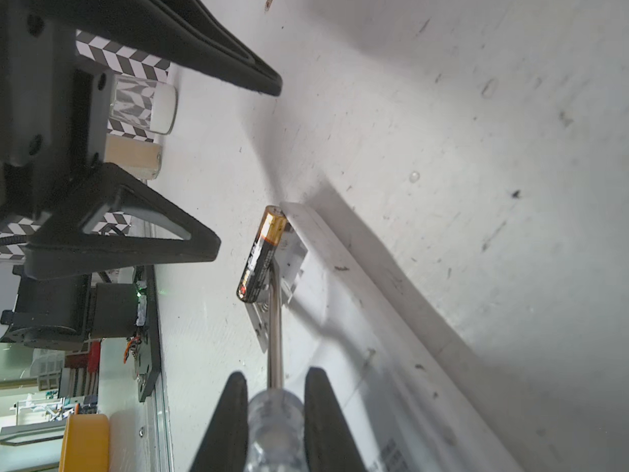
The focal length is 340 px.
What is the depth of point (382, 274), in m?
0.110
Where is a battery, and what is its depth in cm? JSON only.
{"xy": [274, 218], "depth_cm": 14.6}
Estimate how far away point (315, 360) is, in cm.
12.5
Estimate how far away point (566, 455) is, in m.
0.065
